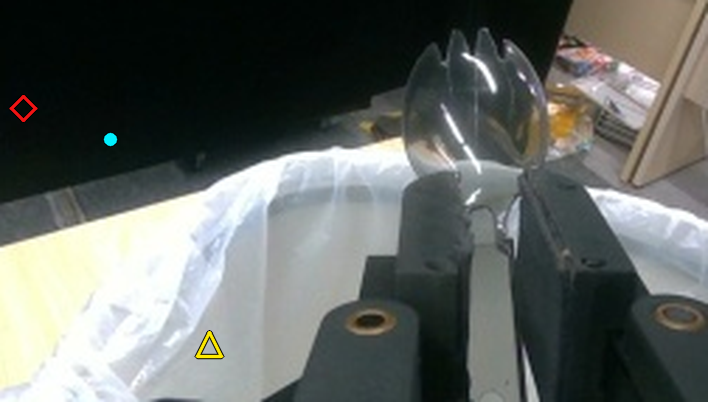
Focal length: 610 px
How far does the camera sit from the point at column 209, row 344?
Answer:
0.6 ft
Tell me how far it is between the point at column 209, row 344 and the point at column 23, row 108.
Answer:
3.8 ft
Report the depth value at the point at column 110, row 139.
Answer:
4.3 ft
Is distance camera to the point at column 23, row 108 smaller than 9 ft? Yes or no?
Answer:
yes
